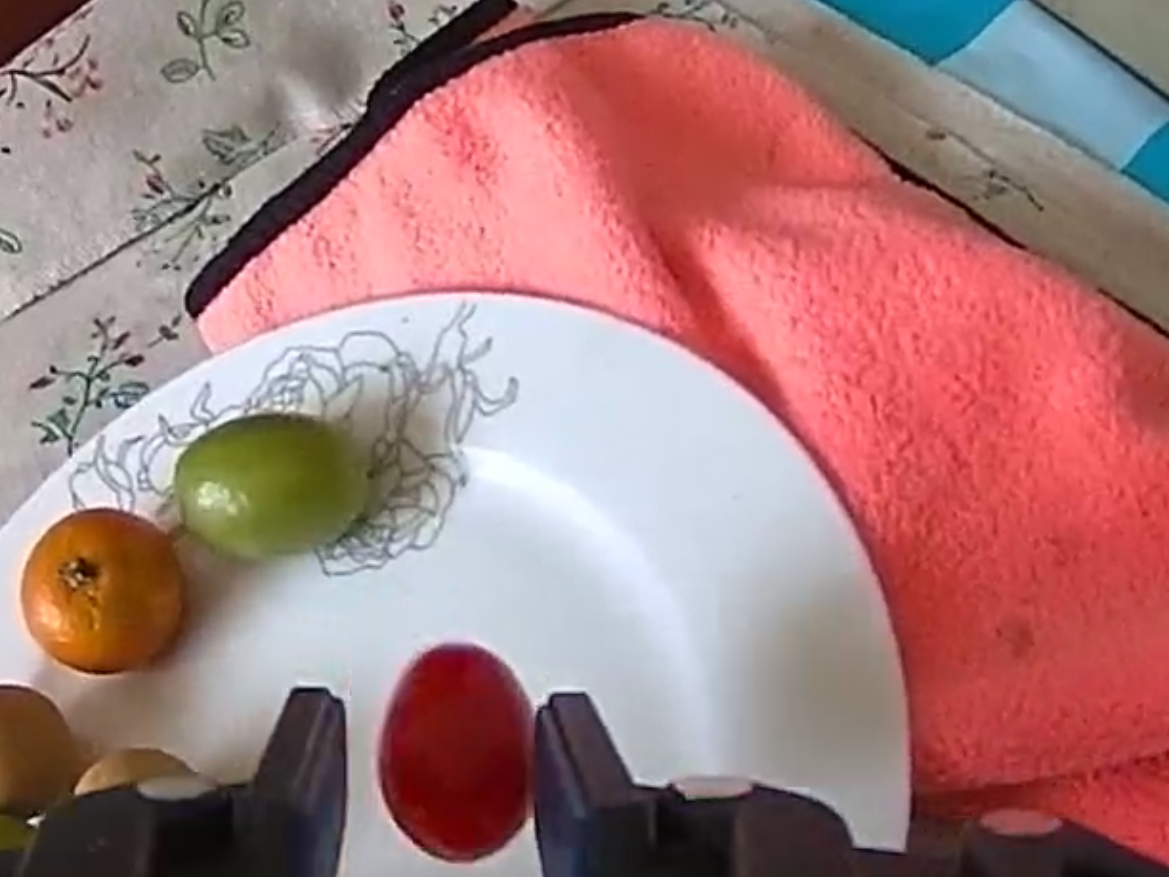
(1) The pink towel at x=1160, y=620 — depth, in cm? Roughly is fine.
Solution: 17
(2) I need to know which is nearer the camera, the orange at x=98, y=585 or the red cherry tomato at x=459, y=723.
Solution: red cherry tomato
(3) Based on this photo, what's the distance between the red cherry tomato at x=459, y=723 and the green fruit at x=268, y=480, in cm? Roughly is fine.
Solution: 12
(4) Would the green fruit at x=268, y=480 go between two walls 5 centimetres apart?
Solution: yes
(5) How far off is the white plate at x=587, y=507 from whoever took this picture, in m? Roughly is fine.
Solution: 0.24
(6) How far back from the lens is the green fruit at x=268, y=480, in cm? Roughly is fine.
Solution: 25
